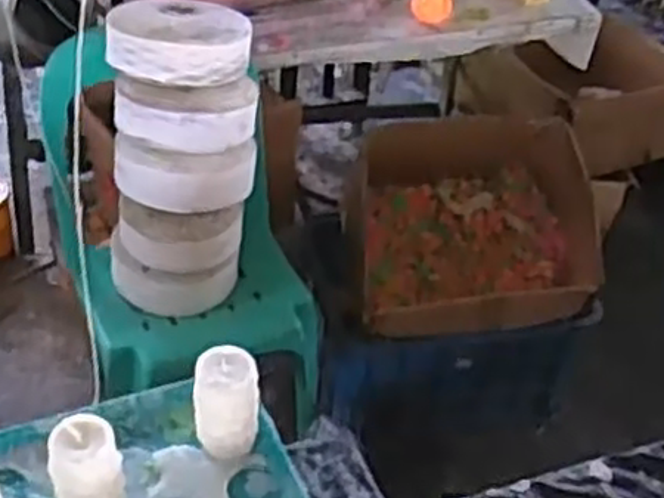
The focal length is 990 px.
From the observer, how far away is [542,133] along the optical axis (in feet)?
5.93

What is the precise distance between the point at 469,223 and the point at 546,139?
209 millimetres

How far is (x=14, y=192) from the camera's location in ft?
6.64

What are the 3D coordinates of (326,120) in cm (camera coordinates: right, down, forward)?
(-1.4, -32.4, 248.0)

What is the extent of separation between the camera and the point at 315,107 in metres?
2.49

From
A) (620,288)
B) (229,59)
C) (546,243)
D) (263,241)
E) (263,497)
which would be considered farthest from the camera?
(620,288)

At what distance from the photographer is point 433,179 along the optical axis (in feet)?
6.21

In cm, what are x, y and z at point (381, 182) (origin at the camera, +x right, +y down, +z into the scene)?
(9.3, -12.8, 189.3)

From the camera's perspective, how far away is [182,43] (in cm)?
140.9

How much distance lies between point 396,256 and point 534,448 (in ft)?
1.48

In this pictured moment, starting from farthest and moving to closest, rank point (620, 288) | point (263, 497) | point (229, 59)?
point (620, 288), point (229, 59), point (263, 497)

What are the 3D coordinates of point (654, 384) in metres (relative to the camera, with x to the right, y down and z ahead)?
(0.633, 0.265, 2.019)

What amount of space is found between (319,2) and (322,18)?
6.5 centimetres

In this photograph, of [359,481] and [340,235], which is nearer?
[359,481]

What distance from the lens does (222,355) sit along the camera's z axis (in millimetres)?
933

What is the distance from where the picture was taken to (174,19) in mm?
1430

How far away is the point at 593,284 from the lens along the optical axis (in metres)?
1.71

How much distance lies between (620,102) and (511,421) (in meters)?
0.72

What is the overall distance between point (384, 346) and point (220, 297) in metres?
0.30

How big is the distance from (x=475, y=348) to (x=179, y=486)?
91.3 centimetres

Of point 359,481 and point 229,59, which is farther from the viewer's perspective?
point 229,59

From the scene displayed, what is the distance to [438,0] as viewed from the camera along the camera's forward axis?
5.556 ft

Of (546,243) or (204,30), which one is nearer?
(204,30)
